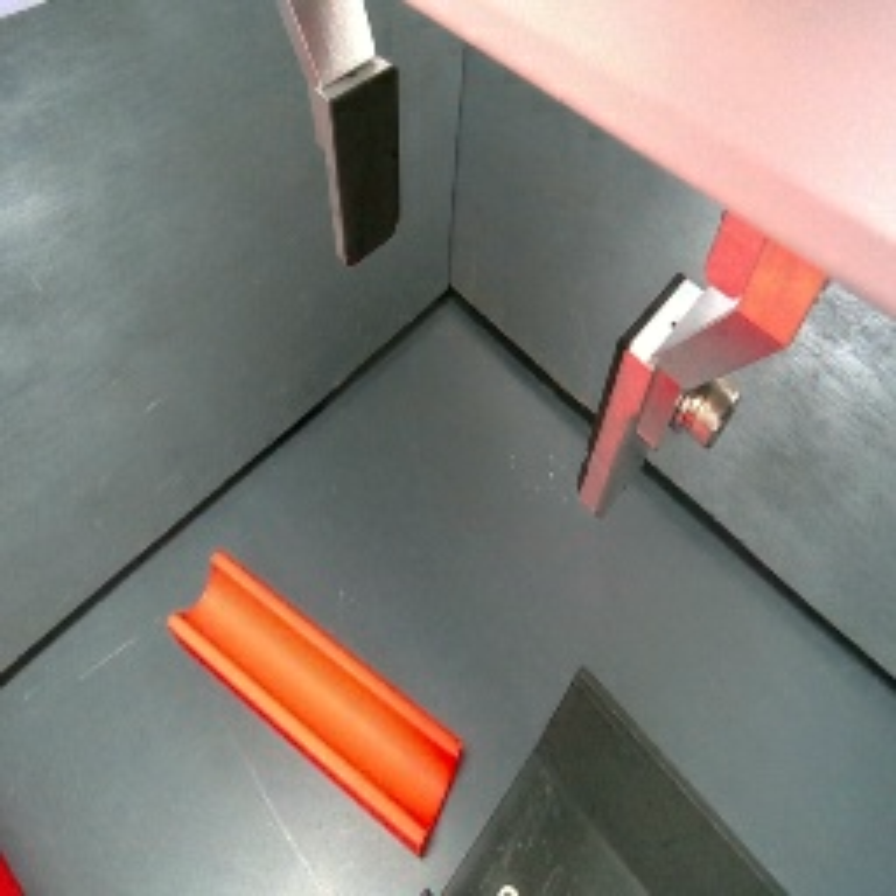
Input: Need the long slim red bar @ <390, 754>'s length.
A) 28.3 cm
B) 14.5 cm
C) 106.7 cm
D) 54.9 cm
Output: B
